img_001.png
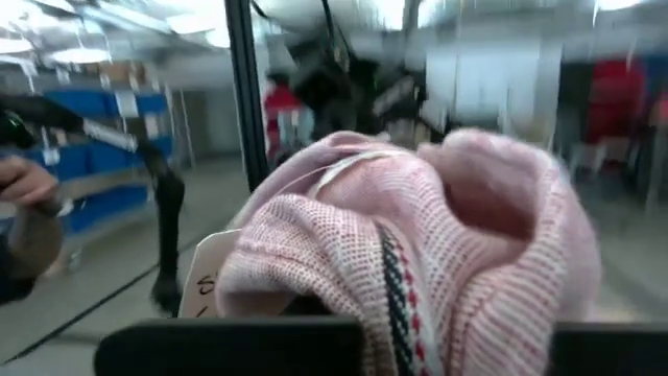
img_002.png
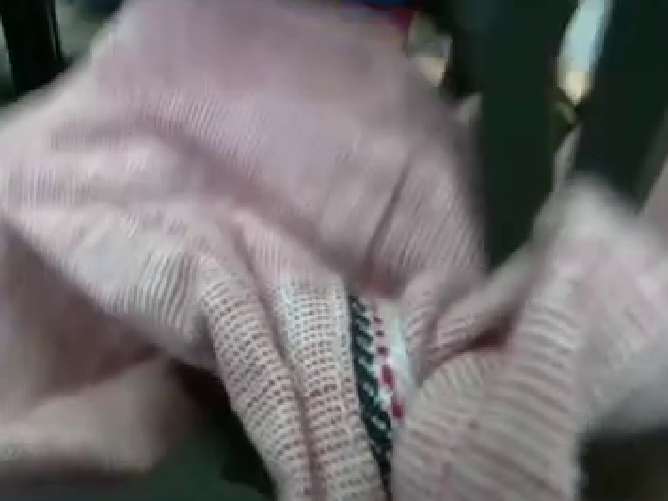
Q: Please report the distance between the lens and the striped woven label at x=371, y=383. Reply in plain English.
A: From the viewpoint of this photo, the striped woven label at x=371, y=383 is 7 centimeters away.
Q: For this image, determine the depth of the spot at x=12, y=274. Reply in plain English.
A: Along the camera's viewing axis, the spot at x=12, y=274 is 8 centimeters out.
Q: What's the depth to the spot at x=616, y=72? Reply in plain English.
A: The camera is separated from the spot at x=616, y=72 by 8 centimeters.
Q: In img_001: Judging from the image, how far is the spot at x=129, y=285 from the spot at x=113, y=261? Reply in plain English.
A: The estimated distance from the spot at x=113, y=261 to the spot at x=129, y=285 is 76 centimeters.
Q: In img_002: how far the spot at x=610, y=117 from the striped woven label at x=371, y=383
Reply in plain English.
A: As the crow flies, the spot at x=610, y=117 to the striped woven label at x=371, y=383 is 5 centimeters.
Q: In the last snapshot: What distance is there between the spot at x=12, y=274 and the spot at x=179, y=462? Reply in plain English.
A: The distance separating the spot at x=12, y=274 and the spot at x=179, y=462 is roughly 4 centimeters.
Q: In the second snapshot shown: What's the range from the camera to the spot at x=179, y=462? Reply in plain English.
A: Seen from the camera, the spot at x=179, y=462 lies at a depth of 6 centimeters.
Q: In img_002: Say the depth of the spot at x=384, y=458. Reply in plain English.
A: The camera sees the spot at x=384, y=458 at a depth of 7 centimeters.
